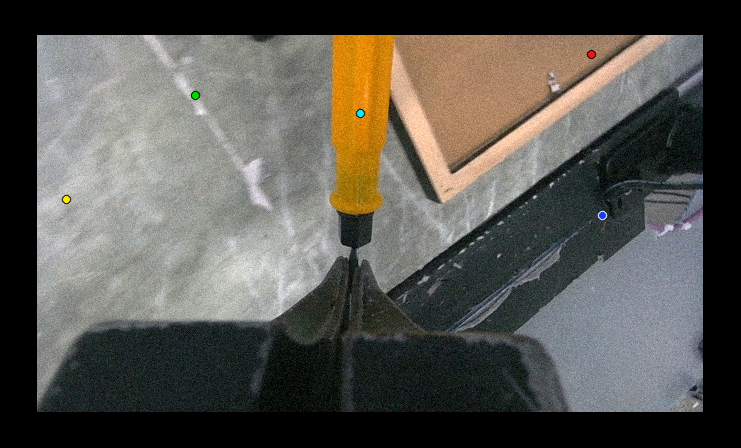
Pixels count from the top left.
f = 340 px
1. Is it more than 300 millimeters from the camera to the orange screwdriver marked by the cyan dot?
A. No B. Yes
A. No
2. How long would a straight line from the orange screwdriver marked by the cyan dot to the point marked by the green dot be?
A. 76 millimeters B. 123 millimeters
B. 123 millimeters
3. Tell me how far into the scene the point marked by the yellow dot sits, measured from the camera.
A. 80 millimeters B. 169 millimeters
B. 169 millimeters
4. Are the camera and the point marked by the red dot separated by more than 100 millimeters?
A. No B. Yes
B. Yes
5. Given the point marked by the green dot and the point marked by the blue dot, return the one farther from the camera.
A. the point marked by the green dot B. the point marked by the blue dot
B. the point marked by the blue dot
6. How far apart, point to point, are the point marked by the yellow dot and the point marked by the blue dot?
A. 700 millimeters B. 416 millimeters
B. 416 millimeters
